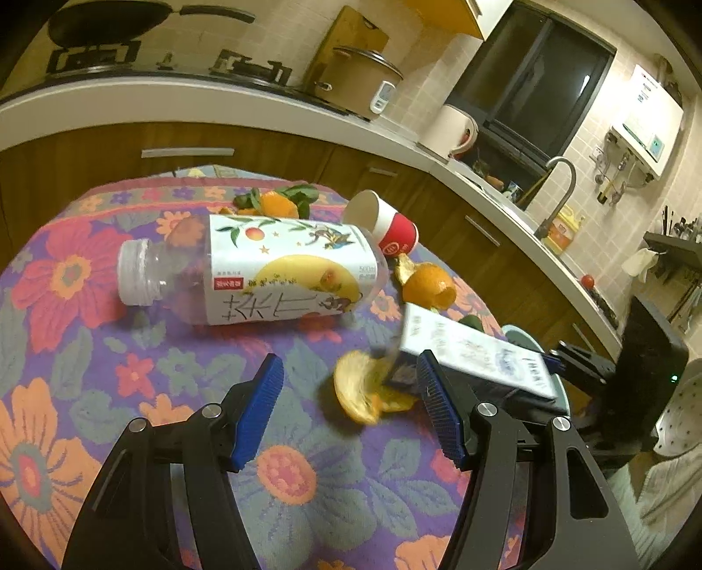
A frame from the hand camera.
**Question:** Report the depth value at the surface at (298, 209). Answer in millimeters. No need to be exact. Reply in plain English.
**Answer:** It's 269mm away.

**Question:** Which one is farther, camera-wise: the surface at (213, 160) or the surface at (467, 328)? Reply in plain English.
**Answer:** Probably the surface at (213, 160).

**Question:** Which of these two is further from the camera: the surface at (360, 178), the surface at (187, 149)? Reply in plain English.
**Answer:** The surface at (360, 178) is farther.

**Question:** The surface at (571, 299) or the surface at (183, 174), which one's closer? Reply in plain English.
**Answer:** The closer one is the surface at (183, 174).

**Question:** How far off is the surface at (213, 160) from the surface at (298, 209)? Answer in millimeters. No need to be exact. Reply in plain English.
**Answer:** Estimated: 191mm.

